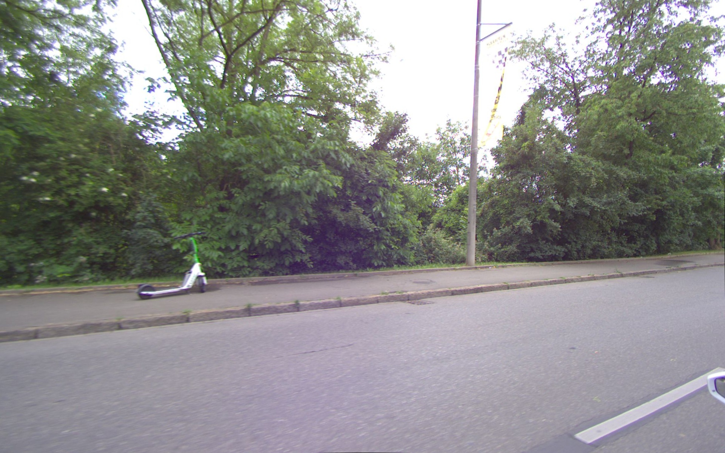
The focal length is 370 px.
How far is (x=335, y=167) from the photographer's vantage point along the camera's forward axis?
470 inches

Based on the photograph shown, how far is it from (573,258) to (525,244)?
2301 millimetres

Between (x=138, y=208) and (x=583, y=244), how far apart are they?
58.6 ft

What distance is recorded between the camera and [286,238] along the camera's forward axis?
1170 centimetres

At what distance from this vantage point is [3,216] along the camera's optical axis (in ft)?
32.4

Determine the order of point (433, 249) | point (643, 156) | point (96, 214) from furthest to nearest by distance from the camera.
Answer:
point (643, 156) → point (433, 249) → point (96, 214)

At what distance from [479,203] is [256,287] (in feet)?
47.8

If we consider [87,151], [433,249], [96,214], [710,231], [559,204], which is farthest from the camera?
[710,231]

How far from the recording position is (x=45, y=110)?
30.9ft

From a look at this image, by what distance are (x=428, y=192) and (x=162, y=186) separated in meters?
8.63

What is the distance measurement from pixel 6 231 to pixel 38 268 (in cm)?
176

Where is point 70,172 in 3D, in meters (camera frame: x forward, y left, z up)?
(7.84, 6.22, 1.15)

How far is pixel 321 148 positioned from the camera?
10.2m

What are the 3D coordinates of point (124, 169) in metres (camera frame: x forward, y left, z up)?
(8.99, 5.83, 1.39)

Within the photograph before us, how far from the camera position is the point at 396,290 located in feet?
26.6

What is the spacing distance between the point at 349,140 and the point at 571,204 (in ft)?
38.6

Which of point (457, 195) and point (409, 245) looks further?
point (457, 195)

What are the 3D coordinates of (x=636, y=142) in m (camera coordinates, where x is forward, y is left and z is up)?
(18.09, -13.21, 4.08)

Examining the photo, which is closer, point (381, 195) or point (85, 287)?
point (85, 287)

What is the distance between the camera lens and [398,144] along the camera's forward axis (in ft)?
40.2

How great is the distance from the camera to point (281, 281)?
28.4 ft

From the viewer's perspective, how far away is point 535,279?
1065cm

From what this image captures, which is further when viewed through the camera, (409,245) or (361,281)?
(409,245)
